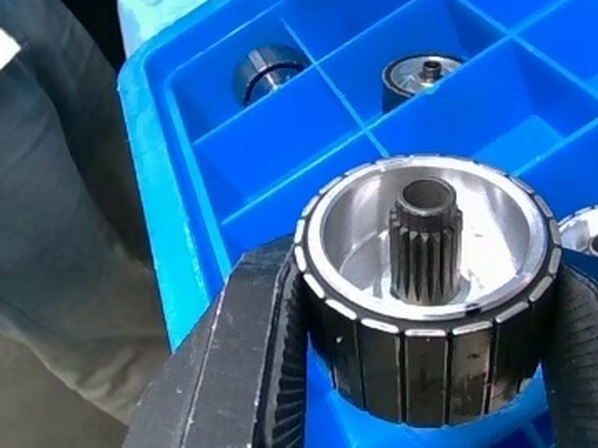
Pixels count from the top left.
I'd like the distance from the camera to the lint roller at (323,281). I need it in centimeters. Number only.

Lint roller not visible

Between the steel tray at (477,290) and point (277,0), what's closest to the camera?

No steel tray visible

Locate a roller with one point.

(427,290)

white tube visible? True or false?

False

